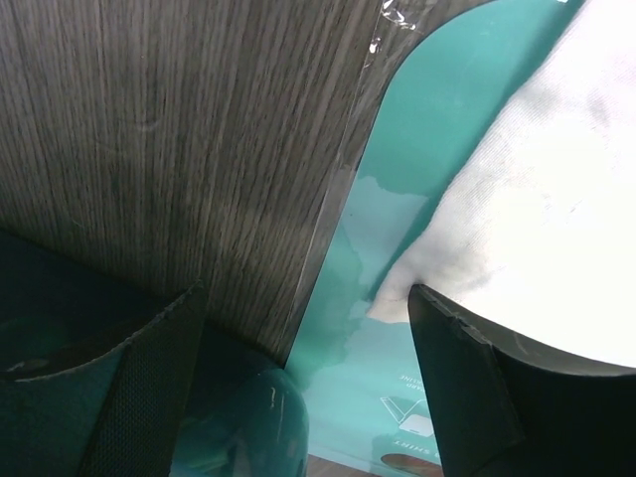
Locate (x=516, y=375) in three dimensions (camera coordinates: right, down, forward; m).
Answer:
(0.036, 0.024, 0.070)

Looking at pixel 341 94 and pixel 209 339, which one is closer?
pixel 341 94

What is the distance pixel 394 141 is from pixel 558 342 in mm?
108

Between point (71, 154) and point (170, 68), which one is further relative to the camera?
point (71, 154)

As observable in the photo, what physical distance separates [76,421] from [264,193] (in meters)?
0.090

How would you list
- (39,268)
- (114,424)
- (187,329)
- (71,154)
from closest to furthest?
(114,424), (187,329), (71,154), (39,268)

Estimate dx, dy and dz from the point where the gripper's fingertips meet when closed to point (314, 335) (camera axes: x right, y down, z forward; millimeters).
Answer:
(1, 28, 40)

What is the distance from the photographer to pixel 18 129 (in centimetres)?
14.3

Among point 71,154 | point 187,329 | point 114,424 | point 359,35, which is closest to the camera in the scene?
point 114,424

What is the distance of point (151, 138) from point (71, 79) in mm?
29

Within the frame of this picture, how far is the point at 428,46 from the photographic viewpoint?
0.096 meters

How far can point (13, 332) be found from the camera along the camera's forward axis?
142 mm

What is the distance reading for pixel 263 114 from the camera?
0.389 feet

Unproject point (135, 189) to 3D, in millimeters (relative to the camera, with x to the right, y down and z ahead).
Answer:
(-71, -20, 151)

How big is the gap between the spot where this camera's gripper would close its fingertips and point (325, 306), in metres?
0.027

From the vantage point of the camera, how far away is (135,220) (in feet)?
0.533

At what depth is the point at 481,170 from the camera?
110 mm

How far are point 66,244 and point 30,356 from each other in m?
0.064

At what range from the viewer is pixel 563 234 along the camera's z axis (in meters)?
0.118

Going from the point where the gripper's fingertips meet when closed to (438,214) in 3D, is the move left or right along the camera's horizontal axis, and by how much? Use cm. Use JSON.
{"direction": "right", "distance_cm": 4.1}

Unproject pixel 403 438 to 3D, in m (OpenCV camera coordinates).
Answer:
(0.054, 0.125, 0.245)

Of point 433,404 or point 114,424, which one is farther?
point 433,404

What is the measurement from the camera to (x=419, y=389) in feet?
0.665

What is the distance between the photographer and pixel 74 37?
0.375 feet

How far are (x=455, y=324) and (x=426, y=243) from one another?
0.128 feet

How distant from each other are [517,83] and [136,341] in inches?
4.35

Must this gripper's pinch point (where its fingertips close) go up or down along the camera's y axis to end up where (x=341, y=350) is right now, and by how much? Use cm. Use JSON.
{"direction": "down", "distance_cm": 3.6}
